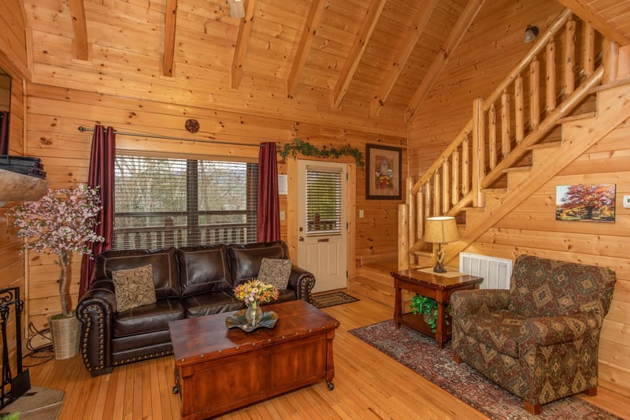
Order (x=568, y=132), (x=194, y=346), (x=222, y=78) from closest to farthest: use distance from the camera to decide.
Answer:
1. (x=194, y=346)
2. (x=568, y=132)
3. (x=222, y=78)

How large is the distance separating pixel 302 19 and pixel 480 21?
2.81m

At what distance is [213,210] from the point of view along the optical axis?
4.47 meters

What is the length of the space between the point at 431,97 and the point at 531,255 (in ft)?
11.9

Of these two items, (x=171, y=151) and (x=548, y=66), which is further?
(x=171, y=151)

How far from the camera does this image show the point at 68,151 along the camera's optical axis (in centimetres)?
366

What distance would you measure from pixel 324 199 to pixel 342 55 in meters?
2.20

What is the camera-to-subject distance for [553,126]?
3.21 meters

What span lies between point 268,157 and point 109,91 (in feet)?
6.60

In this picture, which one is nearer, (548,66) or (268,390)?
(268,390)

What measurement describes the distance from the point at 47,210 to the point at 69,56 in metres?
1.77

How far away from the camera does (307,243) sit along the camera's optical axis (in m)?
5.20

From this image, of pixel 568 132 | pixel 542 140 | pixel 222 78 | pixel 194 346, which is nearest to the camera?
pixel 194 346

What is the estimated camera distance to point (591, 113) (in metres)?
2.88

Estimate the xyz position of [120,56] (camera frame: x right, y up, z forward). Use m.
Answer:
(-2.25, 1.78, 3.86)

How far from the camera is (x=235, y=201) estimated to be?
4637 millimetres

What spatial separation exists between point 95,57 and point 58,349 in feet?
10.1

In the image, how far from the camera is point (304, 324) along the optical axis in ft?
8.69

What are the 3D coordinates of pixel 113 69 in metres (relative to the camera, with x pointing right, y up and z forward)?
(-2.33, 1.62, 3.85)

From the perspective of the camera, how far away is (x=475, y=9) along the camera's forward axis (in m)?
5.09

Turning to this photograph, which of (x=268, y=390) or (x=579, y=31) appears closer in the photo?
(x=268, y=390)

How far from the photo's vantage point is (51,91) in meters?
3.57

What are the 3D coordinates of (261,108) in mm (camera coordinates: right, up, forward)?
(-774, 1458, 4781)
